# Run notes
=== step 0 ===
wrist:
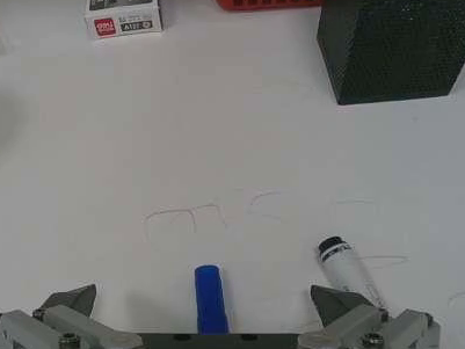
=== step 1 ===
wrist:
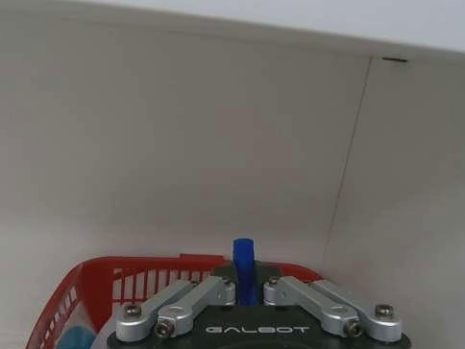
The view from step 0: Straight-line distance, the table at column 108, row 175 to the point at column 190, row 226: 6.5cm.
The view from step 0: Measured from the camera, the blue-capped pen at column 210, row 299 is 21.8cm away.
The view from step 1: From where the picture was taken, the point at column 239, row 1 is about 9.2cm away.
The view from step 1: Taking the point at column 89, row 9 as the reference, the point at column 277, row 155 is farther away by 26.1cm.
